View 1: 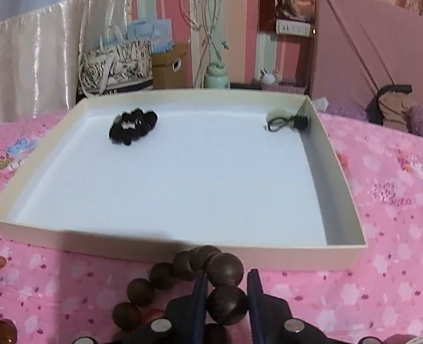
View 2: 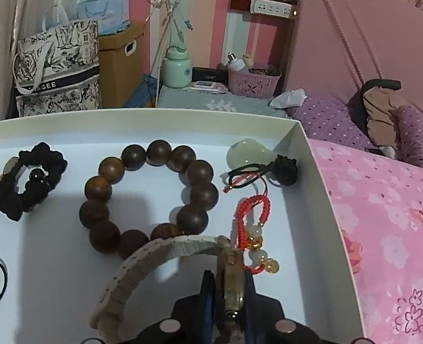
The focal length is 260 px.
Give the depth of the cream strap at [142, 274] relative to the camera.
4.6 inches
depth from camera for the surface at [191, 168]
6.9 inches
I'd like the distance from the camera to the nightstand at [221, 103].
34.9 inches
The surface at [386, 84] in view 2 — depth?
31.4 inches
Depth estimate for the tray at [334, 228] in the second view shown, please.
5.1 inches
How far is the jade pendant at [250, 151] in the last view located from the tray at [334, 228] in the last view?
3.6 inches
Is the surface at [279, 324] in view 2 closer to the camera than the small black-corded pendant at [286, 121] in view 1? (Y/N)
Y
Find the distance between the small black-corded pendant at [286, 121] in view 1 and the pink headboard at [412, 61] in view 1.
40.7 inches
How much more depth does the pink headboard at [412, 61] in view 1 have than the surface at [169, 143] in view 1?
19.9 inches
